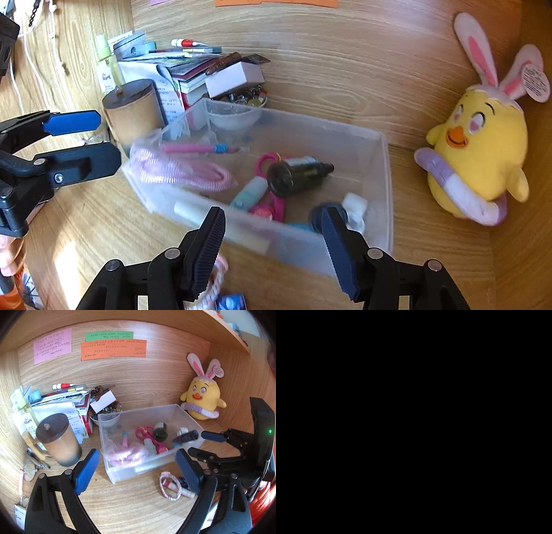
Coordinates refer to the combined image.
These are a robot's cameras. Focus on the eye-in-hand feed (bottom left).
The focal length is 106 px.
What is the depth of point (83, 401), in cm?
24.3
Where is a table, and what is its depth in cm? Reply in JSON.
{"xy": [131, 504], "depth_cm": 16.7}
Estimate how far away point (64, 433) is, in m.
0.171
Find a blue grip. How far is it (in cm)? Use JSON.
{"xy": [124, 440], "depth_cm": 21.8}
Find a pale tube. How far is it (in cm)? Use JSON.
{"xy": [187, 493], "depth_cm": 17.4}
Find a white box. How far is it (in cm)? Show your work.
Location: (103, 401)
Edge pixels: (92, 409), (113, 394)
Size in pixels = sqrt((113 - 92)^2 + (409 - 394)^2) = 26 px
Physical size ≈ 7.2 cm
Distance = focal length * physical size / size in pixels = 106 * 7.2 / 26 = 29.4 cm
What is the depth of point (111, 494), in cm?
18.3
